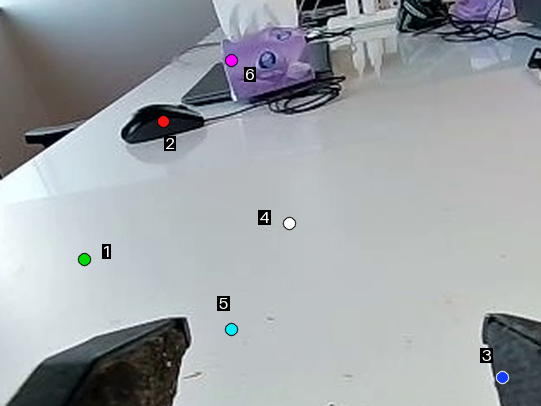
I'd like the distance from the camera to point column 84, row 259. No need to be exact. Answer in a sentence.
The photo places point column 84, row 259 at a depth of 0.43 meters.
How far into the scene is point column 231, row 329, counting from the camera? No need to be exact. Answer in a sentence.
The photo places point column 231, row 329 at a depth of 0.29 meters.
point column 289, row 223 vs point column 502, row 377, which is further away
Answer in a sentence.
Checking point column 289, row 223 against point column 502, row 377, the farther from the camera turns out to be point column 289, row 223.
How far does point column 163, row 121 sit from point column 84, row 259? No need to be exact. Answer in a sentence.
Taking depth into account, point column 84, row 259 and point column 163, row 121 are 0.37 meters apart.
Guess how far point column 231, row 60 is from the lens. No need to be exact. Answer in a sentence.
Point column 231, row 60 has a depth from the camera of 0.77 meters.
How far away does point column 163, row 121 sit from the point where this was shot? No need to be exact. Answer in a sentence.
The z-distance from the camera to point column 163, row 121 is 0.76 meters.
